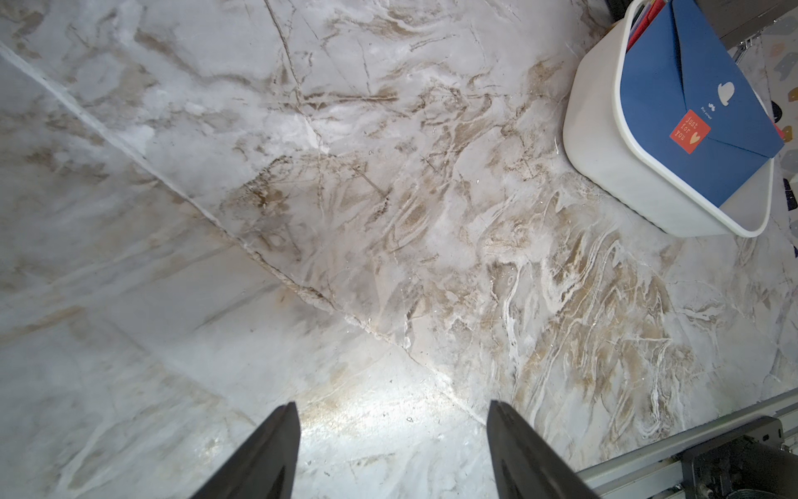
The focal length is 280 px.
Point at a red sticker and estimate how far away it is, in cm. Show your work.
Pixel: (690, 131)
Endpoints: (679, 144), (701, 119)
Size in pixels = sqrt((701 - 679)^2 + (144 - 119)^2) = 33 px
Physical size ≈ 3.2 cm
Distance from the camera = focal length * physical size / size in pixels = 280 * 3.2 / 33 = 27.2 cm
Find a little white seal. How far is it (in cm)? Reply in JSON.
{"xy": [726, 92], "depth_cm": 27.8}
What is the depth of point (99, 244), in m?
0.168
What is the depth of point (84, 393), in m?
0.160
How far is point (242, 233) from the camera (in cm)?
19.3
